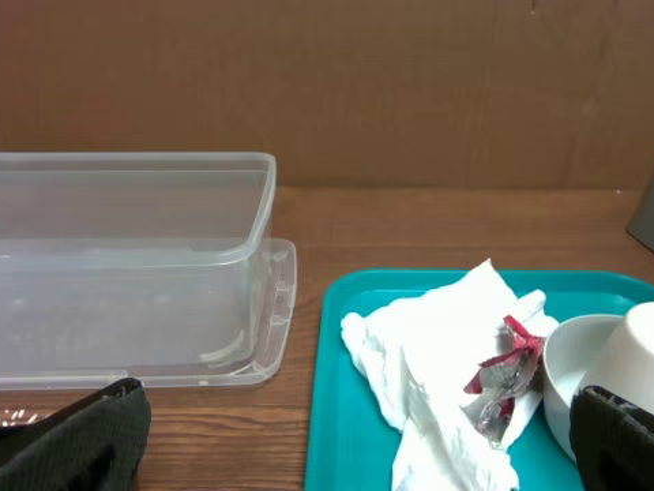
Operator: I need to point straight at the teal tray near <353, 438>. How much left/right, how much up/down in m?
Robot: left by 0.006, then down by 0.151
